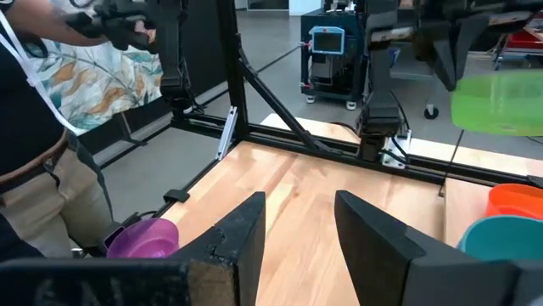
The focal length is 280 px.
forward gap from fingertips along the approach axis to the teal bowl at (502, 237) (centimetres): 17.0
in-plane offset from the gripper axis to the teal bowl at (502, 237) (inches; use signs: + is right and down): 10.2, 5.7
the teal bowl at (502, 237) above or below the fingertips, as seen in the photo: below
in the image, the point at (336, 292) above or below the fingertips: below
